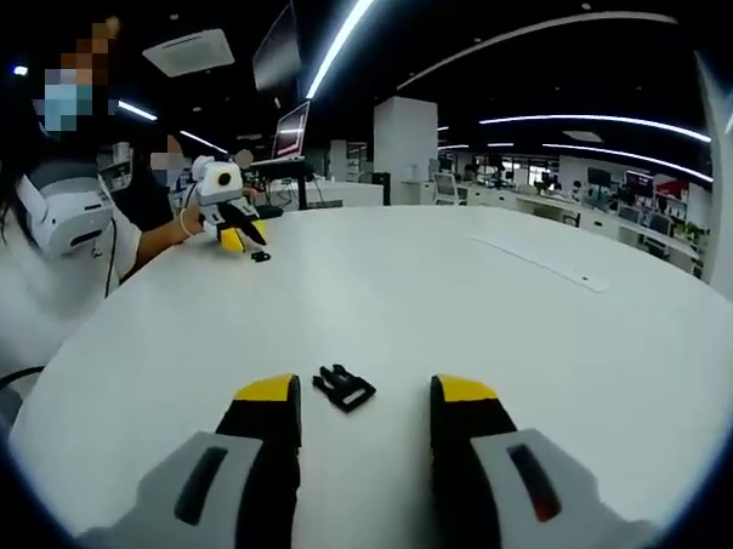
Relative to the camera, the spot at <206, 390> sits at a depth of five inches.
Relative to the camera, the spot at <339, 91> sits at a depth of one hundred sixty-seven inches.
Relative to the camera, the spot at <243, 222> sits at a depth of fifteen inches.
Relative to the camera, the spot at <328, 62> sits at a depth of one hundred ten inches.
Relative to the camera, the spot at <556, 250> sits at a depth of sixteen inches.
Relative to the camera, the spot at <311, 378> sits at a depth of six inches.
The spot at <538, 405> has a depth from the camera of four inches.
